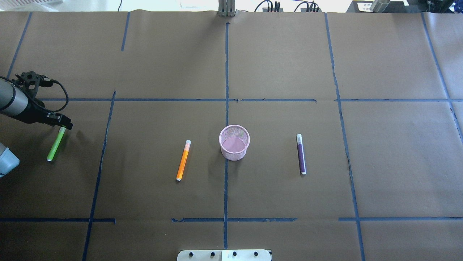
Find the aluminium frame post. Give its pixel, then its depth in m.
(226, 8), 0.989 m
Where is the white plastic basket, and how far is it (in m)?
(14, 3), 1.129 m
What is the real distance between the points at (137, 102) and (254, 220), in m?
0.559
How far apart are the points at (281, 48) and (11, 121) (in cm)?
99.2
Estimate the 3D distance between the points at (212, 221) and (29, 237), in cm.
53.0
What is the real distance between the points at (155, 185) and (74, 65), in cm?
55.9
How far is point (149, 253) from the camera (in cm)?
72.0
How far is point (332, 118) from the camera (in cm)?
87.8
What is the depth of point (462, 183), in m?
0.801
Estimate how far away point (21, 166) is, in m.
0.806
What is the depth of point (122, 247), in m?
0.728
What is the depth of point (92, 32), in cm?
99.4
